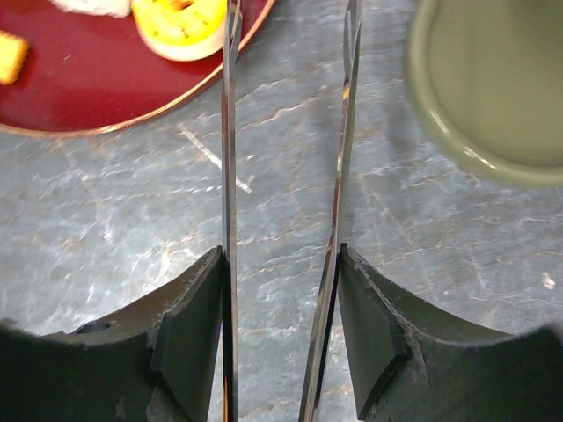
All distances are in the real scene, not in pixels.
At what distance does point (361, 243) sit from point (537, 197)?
0.386ft

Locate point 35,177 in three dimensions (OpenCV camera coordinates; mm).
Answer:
(-174, -24, 269)

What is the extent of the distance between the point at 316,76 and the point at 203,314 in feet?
0.67

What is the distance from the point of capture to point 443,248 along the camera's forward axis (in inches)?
9.63

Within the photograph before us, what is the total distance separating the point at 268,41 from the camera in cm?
26.4

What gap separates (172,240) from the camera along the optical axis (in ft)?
0.85

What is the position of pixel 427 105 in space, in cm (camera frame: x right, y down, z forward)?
(9.2, -6.7, 23.9)

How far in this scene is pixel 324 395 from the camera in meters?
0.24

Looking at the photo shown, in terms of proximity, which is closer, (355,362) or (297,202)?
(355,362)

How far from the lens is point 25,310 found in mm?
262

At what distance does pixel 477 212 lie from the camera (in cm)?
24.5

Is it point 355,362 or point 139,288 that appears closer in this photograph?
point 355,362

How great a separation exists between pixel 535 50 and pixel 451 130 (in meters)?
0.08

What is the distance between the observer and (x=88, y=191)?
0.27 m

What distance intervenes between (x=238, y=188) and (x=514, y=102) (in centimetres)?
18.7

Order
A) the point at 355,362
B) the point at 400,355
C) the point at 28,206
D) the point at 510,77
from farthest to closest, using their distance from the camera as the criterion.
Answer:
the point at 28,206, the point at 510,77, the point at 355,362, the point at 400,355

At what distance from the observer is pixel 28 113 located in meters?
0.27

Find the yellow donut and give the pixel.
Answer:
[179, 18]
